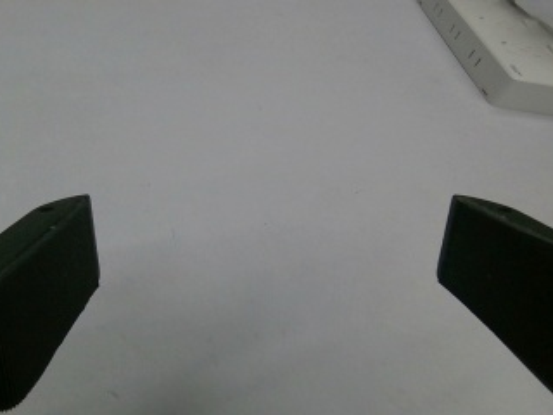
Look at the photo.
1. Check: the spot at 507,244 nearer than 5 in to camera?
Yes
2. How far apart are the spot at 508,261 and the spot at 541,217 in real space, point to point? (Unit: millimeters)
Approx. 175 mm
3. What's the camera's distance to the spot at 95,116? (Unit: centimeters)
Approx. 18.4 cm
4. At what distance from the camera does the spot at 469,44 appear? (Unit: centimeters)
Approx. 32.6 cm
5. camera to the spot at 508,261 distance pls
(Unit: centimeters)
Approx. 8.4 cm
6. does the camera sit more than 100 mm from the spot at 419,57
Yes
